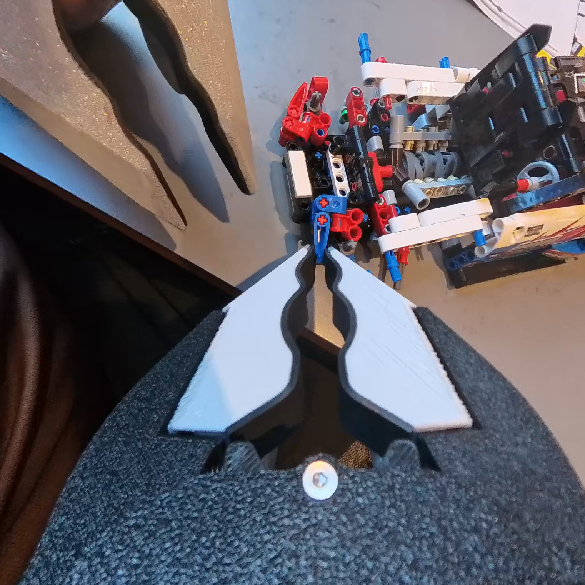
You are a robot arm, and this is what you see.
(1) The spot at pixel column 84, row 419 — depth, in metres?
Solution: Approximately 0.191 metres.
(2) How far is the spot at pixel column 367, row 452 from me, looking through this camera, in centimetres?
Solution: 46.4 centimetres, roughly.
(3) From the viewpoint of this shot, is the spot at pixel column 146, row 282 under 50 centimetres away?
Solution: yes
